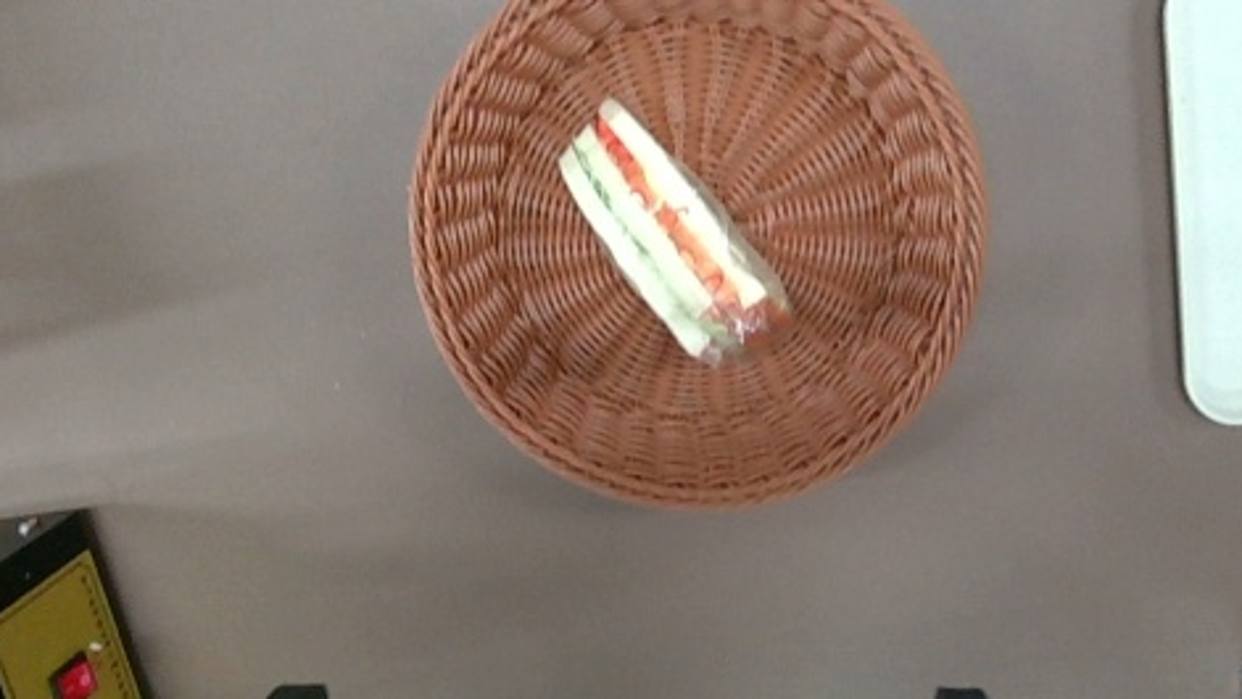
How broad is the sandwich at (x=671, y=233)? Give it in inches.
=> 2.1 inches
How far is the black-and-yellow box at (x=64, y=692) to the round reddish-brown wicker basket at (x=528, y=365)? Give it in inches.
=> 12.5 inches
